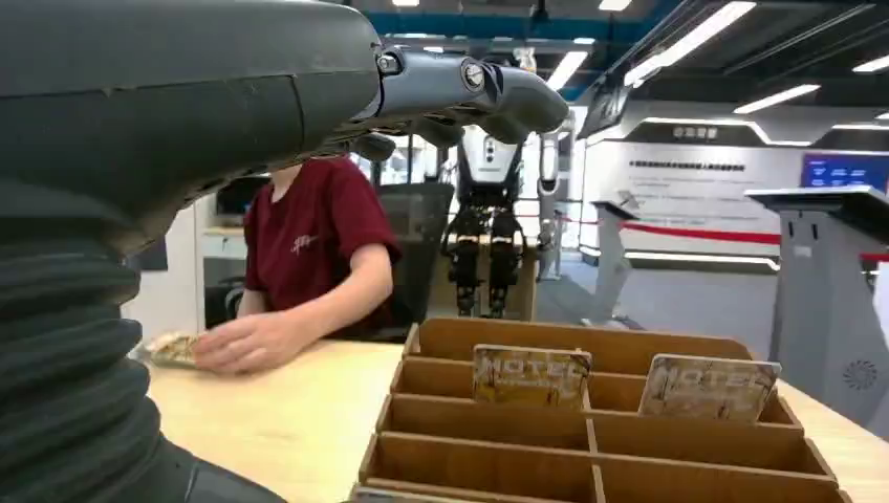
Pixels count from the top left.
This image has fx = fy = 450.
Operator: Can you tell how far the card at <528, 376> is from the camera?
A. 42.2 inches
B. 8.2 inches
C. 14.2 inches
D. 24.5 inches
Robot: B
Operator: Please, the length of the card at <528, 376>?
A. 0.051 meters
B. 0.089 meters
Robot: A
